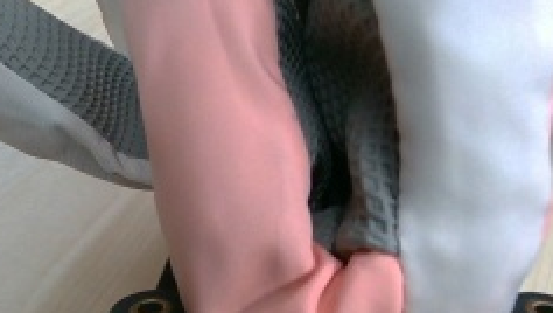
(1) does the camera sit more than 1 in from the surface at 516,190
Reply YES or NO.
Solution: YES
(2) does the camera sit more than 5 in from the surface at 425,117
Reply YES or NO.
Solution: NO
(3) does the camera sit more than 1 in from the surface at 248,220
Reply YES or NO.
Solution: YES
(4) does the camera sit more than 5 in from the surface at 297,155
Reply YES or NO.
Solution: NO
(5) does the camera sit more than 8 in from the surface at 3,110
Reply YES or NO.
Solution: NO
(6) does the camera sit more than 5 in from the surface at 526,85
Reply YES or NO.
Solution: NO
